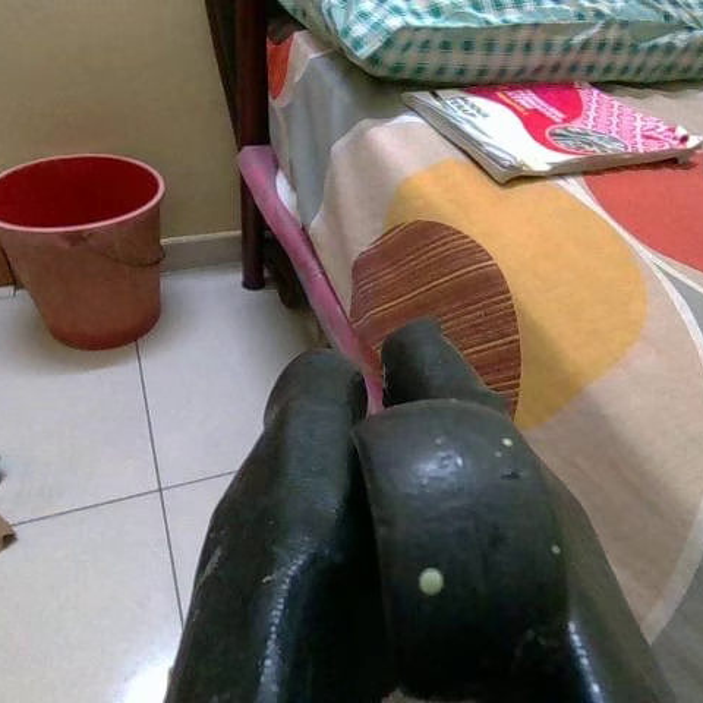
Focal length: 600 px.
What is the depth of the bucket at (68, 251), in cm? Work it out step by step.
Actual span ≈ 25.9 cm
Endpoints: (6, 251), (163, 251)
Span in pixels = 163 − 6 = 157 px
Distance from the camera = focal length × actual span / span in pixels = 600 × 25.9 / 157 = 99.0 cm
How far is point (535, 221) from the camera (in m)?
0.521
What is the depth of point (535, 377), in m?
0.441
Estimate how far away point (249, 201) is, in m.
1.186
